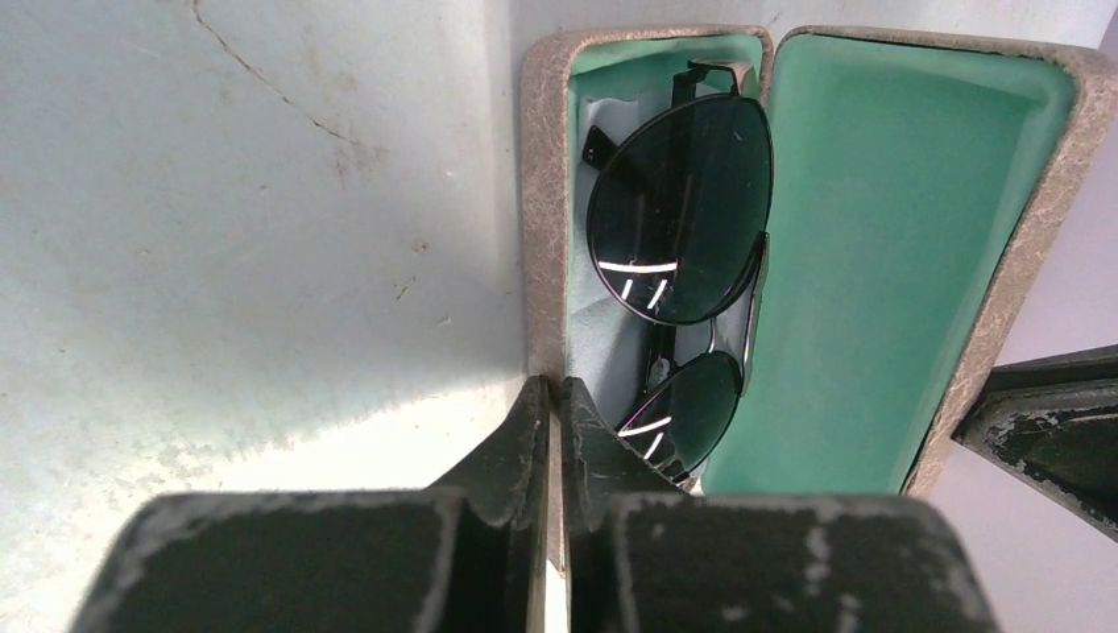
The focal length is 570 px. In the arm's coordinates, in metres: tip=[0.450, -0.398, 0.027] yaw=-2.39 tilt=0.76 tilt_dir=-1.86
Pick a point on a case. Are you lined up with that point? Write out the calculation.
Case: pixel (941, 128)
Spot straight below the gripper: (535, 371)
Error right in the picture ≈ 0.056 m
Error up in the picture ≈ 0.067 m
Picture right, in the arm's axes = (cos(yaw), sin(yaw)) = (cos(-2.39), sin(-2.39)) = (-0.731, -0.683)
Picture up, in the arm's axes = (-sin(yaw), cos(yaw)) = (0.683, -0.731)
Move = error right · picture right + error up · picture up = 0.056 · (-0.731, -0.683) + 0.067 · (0.683, -0.731) = (0.005, -0.087) m
Target = tip + move = (0.450, -0.398) + (0.005, -0.087) = (0.455, -0.485) m
Length of the move = √(0.005² + (-0.087)²) = 0.087 m
Lined up (within 0.02 m)? 0.087 ≥ 0.02, so no
